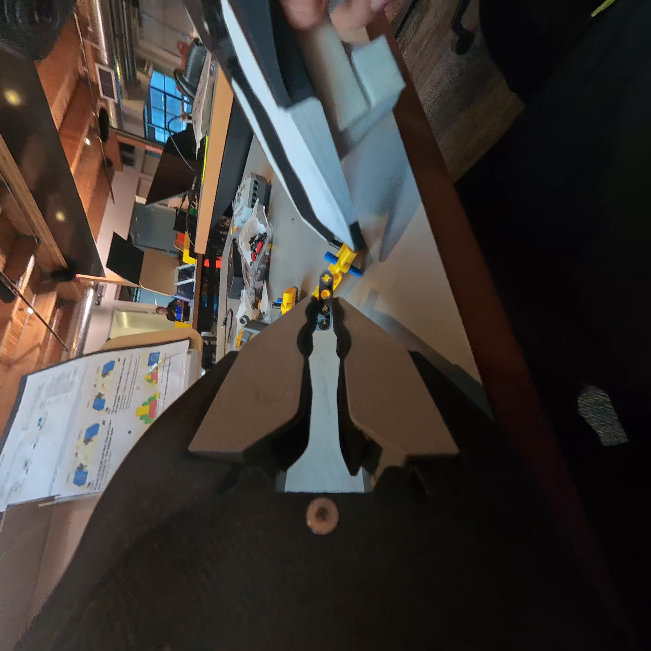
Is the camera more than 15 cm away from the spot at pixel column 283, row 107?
No.
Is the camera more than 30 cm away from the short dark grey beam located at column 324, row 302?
No.
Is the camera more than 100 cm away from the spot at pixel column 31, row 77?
Yes.
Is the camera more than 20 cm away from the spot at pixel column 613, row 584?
No.
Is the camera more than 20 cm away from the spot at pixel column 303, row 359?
No.
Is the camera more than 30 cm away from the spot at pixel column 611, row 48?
No.
